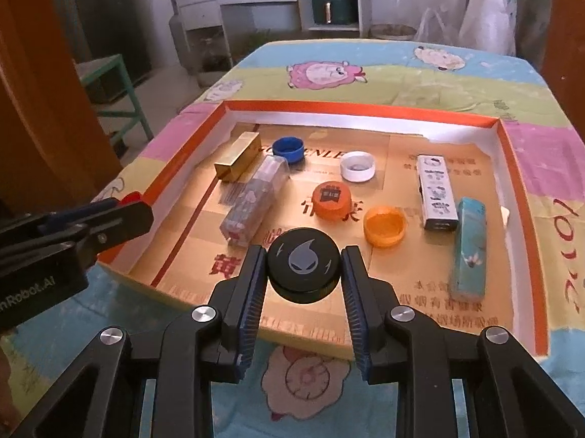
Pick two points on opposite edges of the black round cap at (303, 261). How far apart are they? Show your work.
Actual size ≈ 3.0 cm
Endpoints: (303, 227), (303, 303)
Size in the image = 303 − 227 = 76 px
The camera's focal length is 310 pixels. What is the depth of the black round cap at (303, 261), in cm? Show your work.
Distance = focal length × actual size ÷ size in the image = 310 × 3.0 ÷ 76 = 12.2 cm
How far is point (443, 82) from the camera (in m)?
0.399
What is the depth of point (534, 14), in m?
1.044
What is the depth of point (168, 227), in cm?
24.8
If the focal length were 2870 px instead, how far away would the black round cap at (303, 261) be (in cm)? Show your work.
Distance = focal length × actual size ÷ size in the image = 2870 × 3.0 ÷ 76 = 113.3 cm
